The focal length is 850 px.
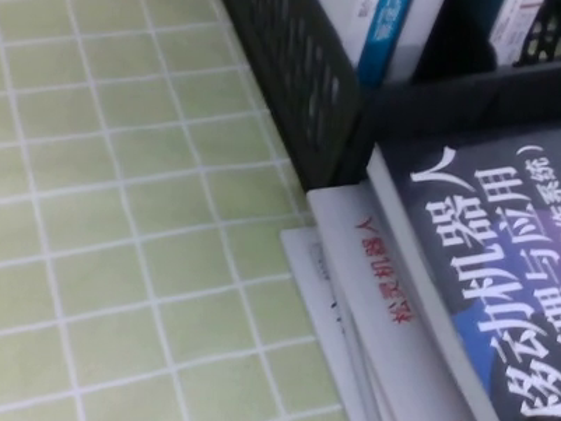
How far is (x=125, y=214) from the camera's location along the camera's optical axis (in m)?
0.49

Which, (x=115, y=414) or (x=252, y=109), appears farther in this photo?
(x=252, y=109)

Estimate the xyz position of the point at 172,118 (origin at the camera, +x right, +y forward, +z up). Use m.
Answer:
(-0.068, 0.541, 0.058)

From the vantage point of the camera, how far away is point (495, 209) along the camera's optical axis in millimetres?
442

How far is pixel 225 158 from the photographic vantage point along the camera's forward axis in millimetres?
528

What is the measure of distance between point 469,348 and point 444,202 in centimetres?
8.4

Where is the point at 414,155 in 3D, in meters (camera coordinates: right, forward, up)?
(0.071, 0.456, 0.029)

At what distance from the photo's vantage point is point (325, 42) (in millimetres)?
466

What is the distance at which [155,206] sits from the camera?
0.50m

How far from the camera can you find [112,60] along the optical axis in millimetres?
563

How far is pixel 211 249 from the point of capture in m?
0.48

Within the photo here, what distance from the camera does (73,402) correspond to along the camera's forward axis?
41.5cm

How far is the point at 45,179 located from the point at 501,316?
0.27 metres

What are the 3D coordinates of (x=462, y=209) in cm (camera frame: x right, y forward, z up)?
(9.3, 43.8, 0.1)

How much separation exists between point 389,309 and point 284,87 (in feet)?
0.54

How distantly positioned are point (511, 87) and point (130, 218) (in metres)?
0.22

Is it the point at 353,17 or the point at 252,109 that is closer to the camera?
the point at 353,17

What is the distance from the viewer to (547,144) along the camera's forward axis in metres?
0.48

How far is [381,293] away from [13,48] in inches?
11.35

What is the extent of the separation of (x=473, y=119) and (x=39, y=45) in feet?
0.92

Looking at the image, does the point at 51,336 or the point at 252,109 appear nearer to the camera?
the point at 51,336
